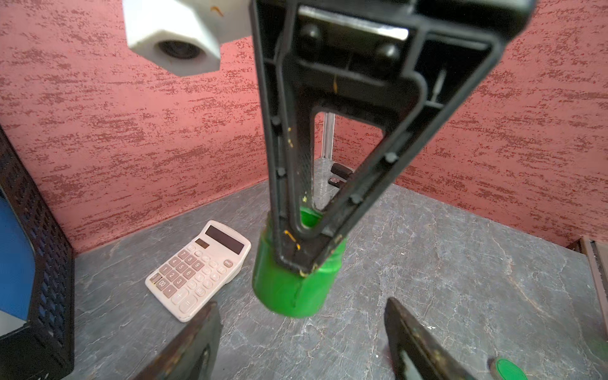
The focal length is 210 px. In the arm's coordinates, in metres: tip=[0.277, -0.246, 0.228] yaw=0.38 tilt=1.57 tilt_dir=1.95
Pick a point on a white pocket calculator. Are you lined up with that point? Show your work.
White pocket calculator: pixel (197, 269)
Where the gripper would land if lowered vertically: (302, 309)
Offset right in the picture ≈ -0.172 m
Offset up in the picture ≈ 0.200 m
Picture right, in the arm's axes = (cos(yaw), sin(yaw)) = (cos(0.38), sin(0.38)) = (0.929, 0.371)
Picture up, in the arm's axes = (-sin(yaw), cos(yaw)) = (-0.371, 0.929)
Move = offset right × picture right + offset up × picture up = -0.172 × (0.929, 0.371) + 0.200 × (-0.371, 0.929) = (-0.234, 0.122) m
New position = tip + move = (0.277, -0.246) + (-0.234, 0.122) = (0.043, -0.124) m
Distance to move = √((-0.234)² + 0.122²) = 0.264 m
Lined up (within 0.02 m)? 0.264 ≥ 0.02, so no
